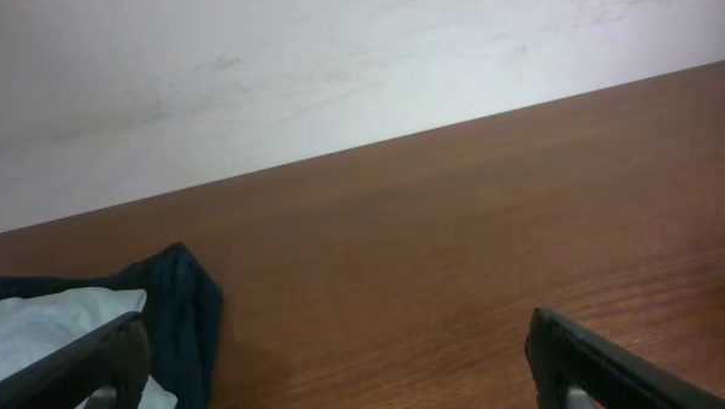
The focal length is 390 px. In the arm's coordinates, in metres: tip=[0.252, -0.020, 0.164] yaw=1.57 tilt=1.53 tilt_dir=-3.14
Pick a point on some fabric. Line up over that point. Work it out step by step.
Fabric: at (11, 331)
Spot straight below the gripper: below the picture
Error right in the picture: about -0.209 m
Error up in the picture: about 0.094 m
Picture right, in the arm's axes = (cos(yaw), sin(yaw)) = (cos(1.57), sin(1.57)) = (0.001, 1.000)
Picture up, in the arm's axes = (-sin(yaw), cos(yaw)) = (-1.000, 0.001)
Move = error right * picture right + error up * picture up = -0.209 * (0.001, 1.000) + 0.094 * (-1.000, 0.001) = (-0.094, -0.209) m
Goal = tip + move = (0.252, -0.020) + (-0.094, -0.209) = (0.158, -0.229) m
Distance to move = sqrt((-0.094)^2 + (-0.209)^2) = 0.229 m
Already lined up (within 0.02 m)? 0.229 >= 0.02, so no
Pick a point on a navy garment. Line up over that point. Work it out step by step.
Navy garment: at (183, 307)
Spot straight below the gripper: below the picture
Error right in the picture: about -0.159 m
Error up in the picture: about 0.176 m
Picture right, in the arm's axes = (cos(yaw), sin(yaw)) = (cos(1.57), sin(1.57)) = (0.001, 1.000)
Picture up, in the arm's axes = (-sin(yaw), cos(yaw)) = (-1.000, 0.001)
Move = error right * picture right + error up * picture up = -0.159 * (0.001, 1.000) + 0.176 * (-1.000, 0.001) = (-0.176, -0.159) m
Goal = tip + move = (0.252, -0.020) + (-0.176, -0.159) = (0.076, -0.179) m
Distance to move = sqrt((-0.176)^2 + (-0.159)^2) = 0.237 m
Already lined up (within 0.02 m)? 0.237 >= 0.02, so no
